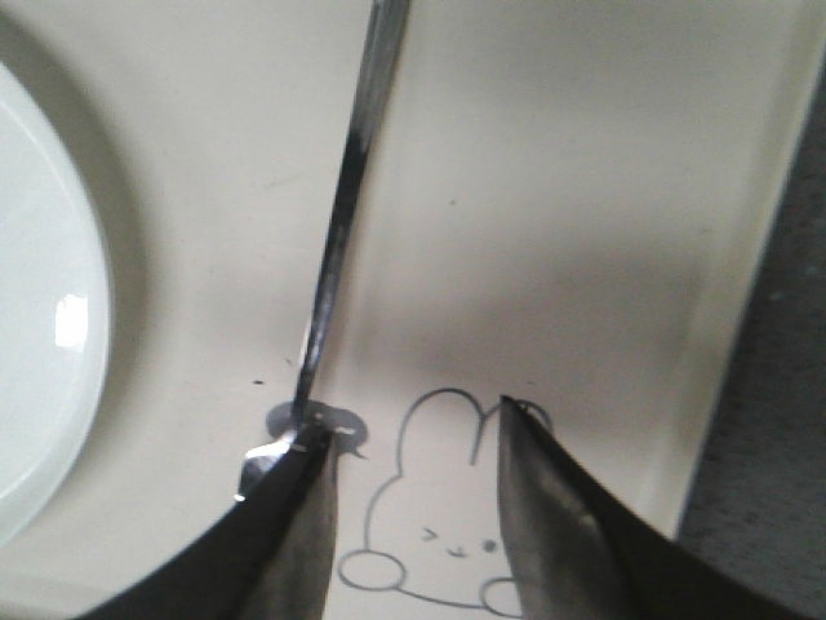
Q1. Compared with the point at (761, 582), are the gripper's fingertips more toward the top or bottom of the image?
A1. top

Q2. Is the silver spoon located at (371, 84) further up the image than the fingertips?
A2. yes

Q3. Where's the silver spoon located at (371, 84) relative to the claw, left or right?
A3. left

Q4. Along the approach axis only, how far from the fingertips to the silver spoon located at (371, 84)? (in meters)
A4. about 0.090 m

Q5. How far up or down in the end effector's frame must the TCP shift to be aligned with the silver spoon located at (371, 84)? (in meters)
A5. 0.063 m up

